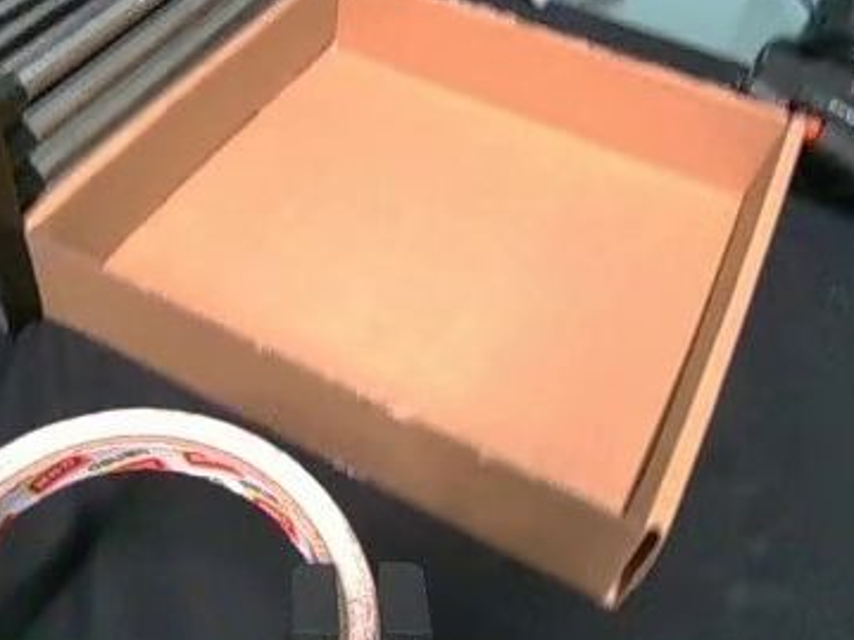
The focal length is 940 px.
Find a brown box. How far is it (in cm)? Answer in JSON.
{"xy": [448, 241], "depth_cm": 34.1}
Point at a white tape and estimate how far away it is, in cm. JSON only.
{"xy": [72, 450], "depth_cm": 18.5}
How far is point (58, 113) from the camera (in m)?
0.282
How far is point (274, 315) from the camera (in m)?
0.313
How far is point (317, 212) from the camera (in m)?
0.348
